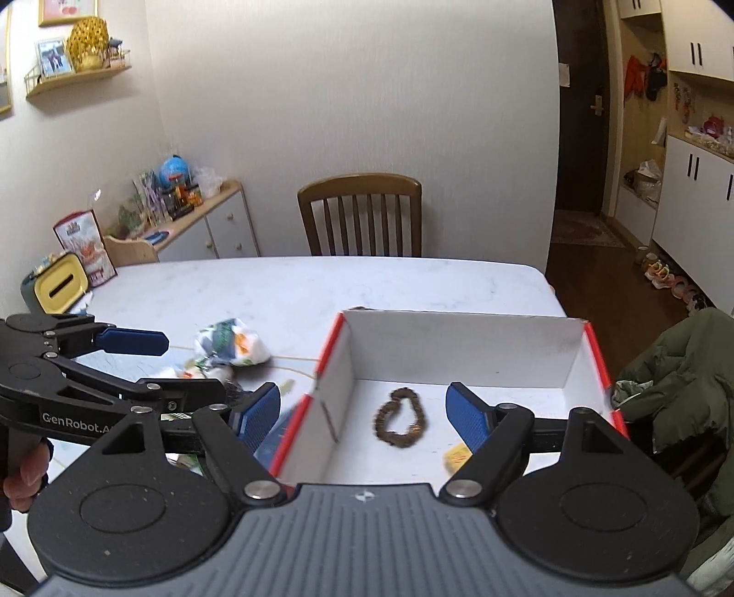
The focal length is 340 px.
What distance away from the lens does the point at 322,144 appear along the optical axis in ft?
3.925

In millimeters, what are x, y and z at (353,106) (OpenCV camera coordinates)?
(-35, -724, 1096)

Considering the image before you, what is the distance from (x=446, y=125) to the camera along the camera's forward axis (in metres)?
1.085

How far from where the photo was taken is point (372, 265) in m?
0.675

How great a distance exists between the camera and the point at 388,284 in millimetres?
614

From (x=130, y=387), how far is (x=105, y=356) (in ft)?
1.870

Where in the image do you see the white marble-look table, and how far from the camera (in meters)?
(321, 285), 0.636 meters

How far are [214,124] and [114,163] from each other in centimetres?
44.2

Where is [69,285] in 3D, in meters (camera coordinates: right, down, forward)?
(-0.812, -0.058, 0.689)

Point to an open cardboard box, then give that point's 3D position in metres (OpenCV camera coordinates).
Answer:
(458, 349), at (0.108, 0.049, 0.374)

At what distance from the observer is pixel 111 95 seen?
2.824ft

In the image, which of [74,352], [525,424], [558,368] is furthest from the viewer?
[558,368]

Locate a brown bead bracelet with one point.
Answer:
(399, 418)

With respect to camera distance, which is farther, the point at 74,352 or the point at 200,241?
the point at 200,241

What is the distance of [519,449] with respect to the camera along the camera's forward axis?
70mm

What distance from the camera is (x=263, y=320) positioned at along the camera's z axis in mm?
566

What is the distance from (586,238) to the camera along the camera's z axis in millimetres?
2217

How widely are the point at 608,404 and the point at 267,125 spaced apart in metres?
1.357

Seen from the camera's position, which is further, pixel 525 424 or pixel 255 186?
pixel 255 186

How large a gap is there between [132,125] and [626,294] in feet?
8.830
